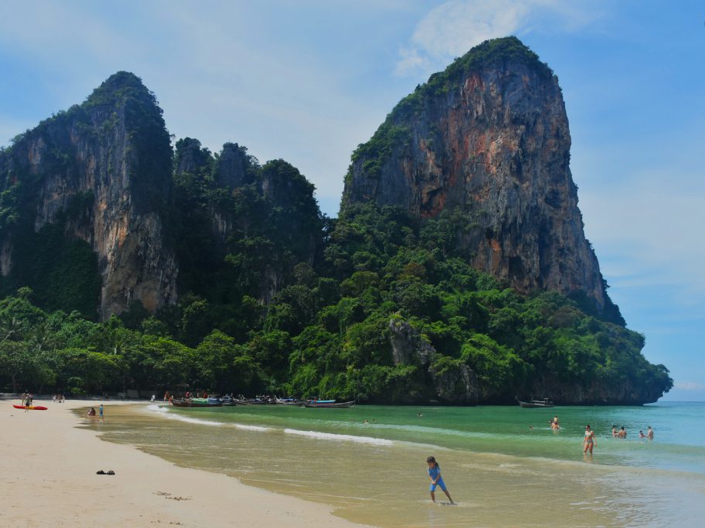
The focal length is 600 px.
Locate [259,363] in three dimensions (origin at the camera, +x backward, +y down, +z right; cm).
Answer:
(-6340, 1047, -985)

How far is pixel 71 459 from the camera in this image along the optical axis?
1503 centimetres

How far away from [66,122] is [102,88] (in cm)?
651

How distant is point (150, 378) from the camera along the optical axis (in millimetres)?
55568

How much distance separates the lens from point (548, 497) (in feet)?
41.8

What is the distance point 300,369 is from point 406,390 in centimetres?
1174

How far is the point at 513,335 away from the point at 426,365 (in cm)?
1490

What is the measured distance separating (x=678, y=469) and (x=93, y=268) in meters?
68.3

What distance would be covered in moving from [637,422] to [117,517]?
41583 millimetres

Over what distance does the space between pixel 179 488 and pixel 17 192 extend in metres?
74.7

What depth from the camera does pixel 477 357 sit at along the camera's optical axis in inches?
2282

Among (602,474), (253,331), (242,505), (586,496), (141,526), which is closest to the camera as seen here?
(141,526)

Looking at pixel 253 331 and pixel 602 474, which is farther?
pixel 253 331

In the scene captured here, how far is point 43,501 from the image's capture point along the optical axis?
369 inches

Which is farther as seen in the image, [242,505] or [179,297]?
[179,297]

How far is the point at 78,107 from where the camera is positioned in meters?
78.8

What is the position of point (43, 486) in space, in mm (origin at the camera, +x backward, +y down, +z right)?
(-10758, 4005, -5548)

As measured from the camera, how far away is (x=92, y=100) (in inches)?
3107

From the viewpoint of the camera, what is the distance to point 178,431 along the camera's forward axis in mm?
25443

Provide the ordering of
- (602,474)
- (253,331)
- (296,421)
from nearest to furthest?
(602,474)
(296,421)
(253,331)

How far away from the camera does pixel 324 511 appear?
35.0 ft

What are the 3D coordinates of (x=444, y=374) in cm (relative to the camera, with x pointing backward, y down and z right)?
(-5571, 1025, 855)

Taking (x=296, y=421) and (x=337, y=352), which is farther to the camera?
(x=337, y=352)
